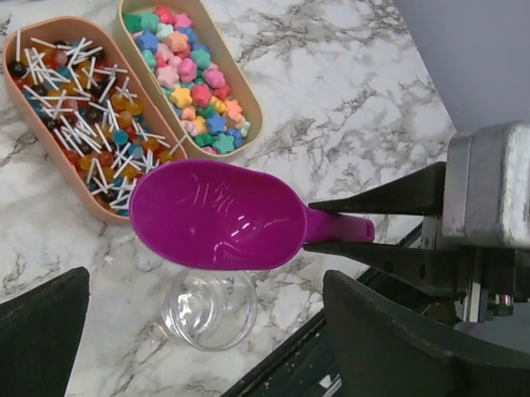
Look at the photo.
Operator: Side of the beige tray located at (203,27) with respect to the end effector: left or right?
Robot: Left.
Operator: Let me know the depth of the beige tray located at (203,27).
Robot: 434 mm.
